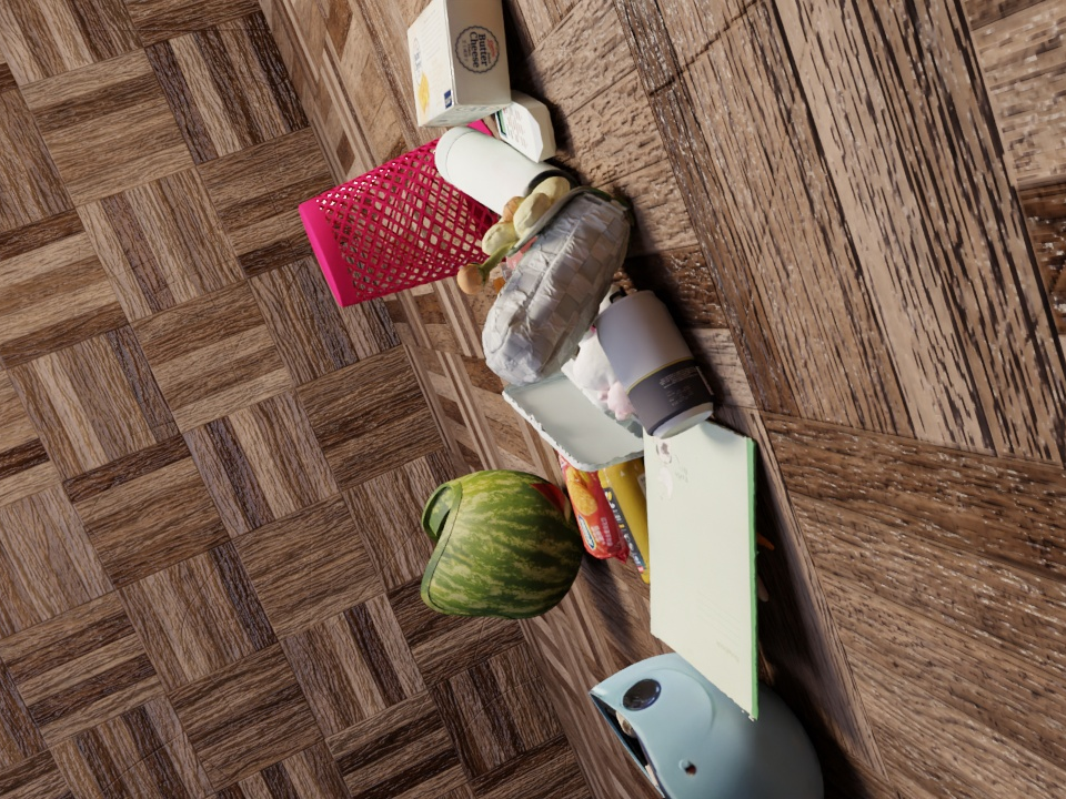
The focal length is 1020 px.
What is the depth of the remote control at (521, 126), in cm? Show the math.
Edge pixels: (495, 113), (555, 154)
Physical span across the view ≈ 6.9 cm
Span in the image = √((555 - 495)² + (154 - 113)²) = 73 px
Distance = focal length × physical span / span in the image = 1020 × 6.9 / 73 = 96.4 cm
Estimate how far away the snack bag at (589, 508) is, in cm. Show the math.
Edge pixels: (559, 454), (603, 559)
Physical span across the view ≈ 13.6 cm
Span in the image = √((603 - 559)² + (559 - 454)²) = 114 px
Distance = focal length × physical span / span in the image = 1020 × 13.6 / 114 = 121.7 cm
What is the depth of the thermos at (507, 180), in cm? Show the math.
Edge pixels: (435, 146), (561, 205)
Physical span across the view ≈ 13.9 cm
Span in the image = √((561 - 435)² + (205 - 146)²) = 139 px
Distance = focal length × physical span / span in the image = 1020 × 13.9 / 139 = 102.0 cm
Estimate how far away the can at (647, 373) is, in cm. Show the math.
Edge pixels: (618, 296), (687, 429)
Physical span across the view ≈ 12.6 cm
Span in the image = √((687 - 618)² + (429 - 296)²) = 150 px
Distance = focal length × physical span / span in the image = 1020 × 12.6 / 150 = 85.7 cm
